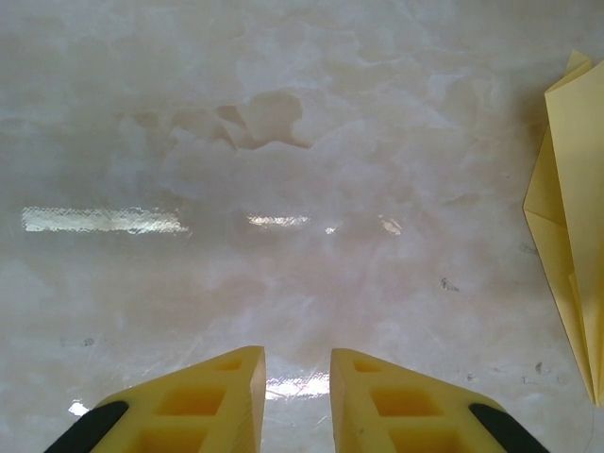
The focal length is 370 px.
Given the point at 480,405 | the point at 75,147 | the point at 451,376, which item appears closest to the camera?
the point at 480,405

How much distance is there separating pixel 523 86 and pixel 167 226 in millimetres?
203

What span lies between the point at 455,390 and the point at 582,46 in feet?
0.779

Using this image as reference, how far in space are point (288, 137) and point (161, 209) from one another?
6.7 cm

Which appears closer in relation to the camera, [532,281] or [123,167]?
[123,167]

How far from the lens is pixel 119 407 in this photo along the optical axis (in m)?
0.062

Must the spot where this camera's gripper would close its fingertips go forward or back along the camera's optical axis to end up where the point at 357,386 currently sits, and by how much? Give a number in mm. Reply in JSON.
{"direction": "back", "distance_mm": 24}

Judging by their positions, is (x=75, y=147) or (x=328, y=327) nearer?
(x=75, y=147)

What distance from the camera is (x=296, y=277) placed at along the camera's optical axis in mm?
181

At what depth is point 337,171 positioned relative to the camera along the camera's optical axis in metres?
0.183

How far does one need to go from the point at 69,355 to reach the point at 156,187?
83 millimetres

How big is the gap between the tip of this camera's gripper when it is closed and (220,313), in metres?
0.089

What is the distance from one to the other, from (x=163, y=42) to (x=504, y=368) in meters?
0.244

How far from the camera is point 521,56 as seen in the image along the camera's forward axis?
0.202m

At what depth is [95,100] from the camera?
6.25 inches

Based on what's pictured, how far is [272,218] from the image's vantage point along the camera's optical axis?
17.7cm

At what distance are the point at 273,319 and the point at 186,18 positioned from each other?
14.4 centimetres

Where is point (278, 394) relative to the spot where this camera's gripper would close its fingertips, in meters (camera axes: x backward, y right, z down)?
(-0.089, -0.009, 0.047)

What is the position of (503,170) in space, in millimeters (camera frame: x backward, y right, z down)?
(-203, 114, -33)

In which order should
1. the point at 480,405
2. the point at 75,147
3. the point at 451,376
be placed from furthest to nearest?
the point at 451,376 > the point at 75,147 > the point at 480,405

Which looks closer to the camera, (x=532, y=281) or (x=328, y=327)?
(x=328, y=327)

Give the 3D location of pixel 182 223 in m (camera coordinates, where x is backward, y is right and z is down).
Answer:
(-0.169, -0.052, -0.003)

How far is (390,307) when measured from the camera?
0.193 m

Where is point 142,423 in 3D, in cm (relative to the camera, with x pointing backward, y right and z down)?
(-5.8, -2.4, 3.0)

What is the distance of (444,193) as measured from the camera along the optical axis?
0.643 ft

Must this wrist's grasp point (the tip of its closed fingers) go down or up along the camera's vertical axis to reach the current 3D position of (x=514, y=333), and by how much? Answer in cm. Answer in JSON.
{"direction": "down", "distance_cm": 2.5}

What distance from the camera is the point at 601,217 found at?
17.9 centimetres
